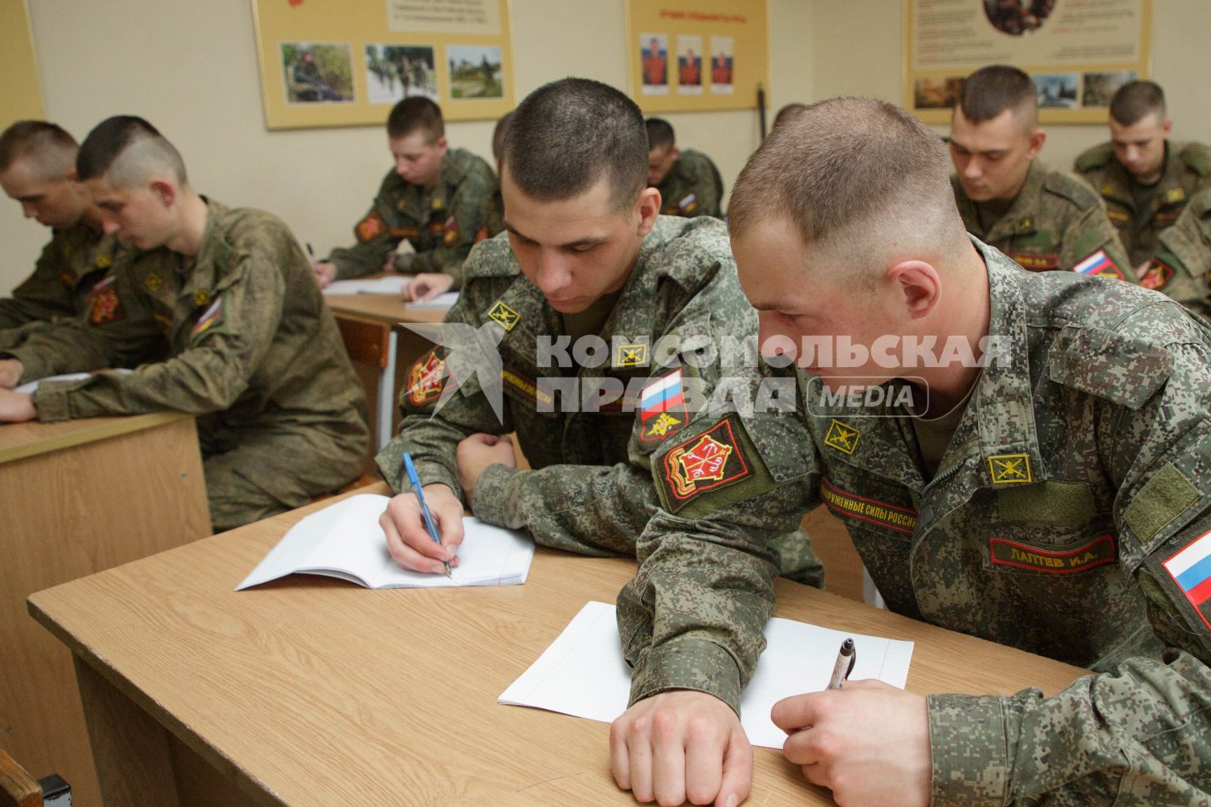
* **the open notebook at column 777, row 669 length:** 30.5 centimeters
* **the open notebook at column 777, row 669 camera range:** 88.9 centimeters
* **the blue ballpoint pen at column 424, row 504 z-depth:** 111.0 centimeters
